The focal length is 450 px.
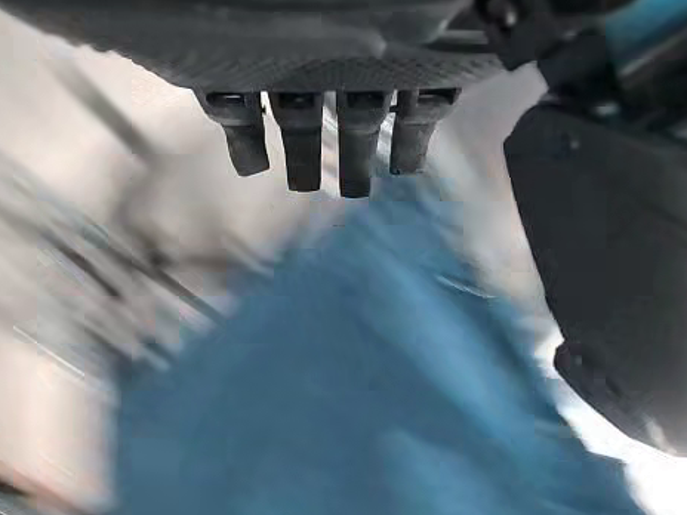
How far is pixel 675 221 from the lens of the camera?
0.069 metres

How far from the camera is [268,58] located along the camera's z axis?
2.77 inches

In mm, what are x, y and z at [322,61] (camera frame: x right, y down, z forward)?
(-4, -32, 72)

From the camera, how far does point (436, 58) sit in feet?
0.250

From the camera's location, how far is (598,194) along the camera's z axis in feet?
0.240

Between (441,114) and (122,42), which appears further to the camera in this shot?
(441,114)

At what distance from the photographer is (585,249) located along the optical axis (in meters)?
0.084

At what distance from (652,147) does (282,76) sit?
6.1 centimetres

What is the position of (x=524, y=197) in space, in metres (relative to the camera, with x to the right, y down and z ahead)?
(0.034, -0.011, 0.084)

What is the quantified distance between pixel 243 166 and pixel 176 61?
7.4cm

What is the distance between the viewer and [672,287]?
0.077 metres

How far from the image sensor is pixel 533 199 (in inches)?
3.24

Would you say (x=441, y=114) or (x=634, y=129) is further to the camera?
(x=441, y=114)

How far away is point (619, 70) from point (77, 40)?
0.252ft

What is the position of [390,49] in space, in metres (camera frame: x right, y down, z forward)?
(0.007, -0.031, 0.066)

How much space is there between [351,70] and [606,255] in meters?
0.057

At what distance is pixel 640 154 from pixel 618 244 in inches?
0.78

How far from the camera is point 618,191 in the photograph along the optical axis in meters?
0.071

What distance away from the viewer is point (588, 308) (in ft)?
0.308

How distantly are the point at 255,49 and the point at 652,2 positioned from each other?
0.192 feet
